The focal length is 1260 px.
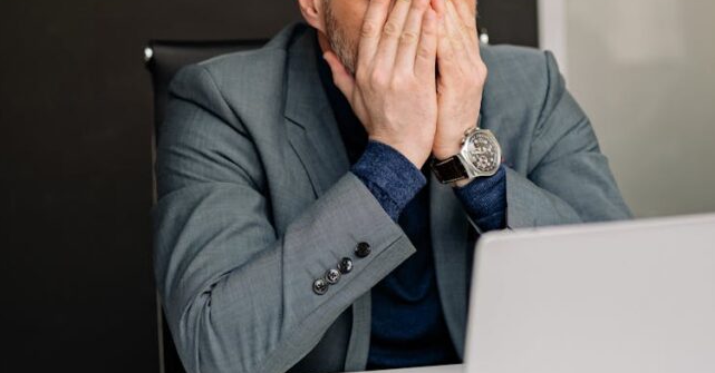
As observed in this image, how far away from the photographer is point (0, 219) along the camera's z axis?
2.92 meters

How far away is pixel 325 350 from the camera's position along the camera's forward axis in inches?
63.3

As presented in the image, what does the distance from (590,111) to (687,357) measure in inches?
93.9

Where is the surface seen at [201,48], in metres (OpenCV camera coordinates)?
(-0.25, -0.22, 2.01)

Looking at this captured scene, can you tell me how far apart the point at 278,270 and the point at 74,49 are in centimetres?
163

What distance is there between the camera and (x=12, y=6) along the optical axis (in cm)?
289

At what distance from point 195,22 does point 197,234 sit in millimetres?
1503

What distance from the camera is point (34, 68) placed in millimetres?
2915

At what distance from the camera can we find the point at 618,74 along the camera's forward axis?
331 cm

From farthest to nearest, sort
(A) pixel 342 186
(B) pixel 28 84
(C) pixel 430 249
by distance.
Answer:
(B) pixel 28 84 → (C) pixel 430 249 → (A) pixel 342 186

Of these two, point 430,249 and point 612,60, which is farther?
point 612,60

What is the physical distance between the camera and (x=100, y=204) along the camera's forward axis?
296 centimetres

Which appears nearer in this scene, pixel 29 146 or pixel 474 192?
pixel 474 192

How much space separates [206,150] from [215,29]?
133 centimetres

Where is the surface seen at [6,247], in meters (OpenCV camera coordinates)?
(-0.81, 0.14, 2.92)

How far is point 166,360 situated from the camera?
1.89 m

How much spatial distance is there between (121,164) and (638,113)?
134cm

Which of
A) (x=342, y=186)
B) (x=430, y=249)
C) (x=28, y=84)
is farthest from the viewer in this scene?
(x=28, y=84)

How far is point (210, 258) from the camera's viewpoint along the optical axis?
1.54 meters

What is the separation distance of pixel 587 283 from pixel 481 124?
0.94m

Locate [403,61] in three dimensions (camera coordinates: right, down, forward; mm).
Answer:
(61, -167, 1685)

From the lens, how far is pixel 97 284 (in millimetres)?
2980
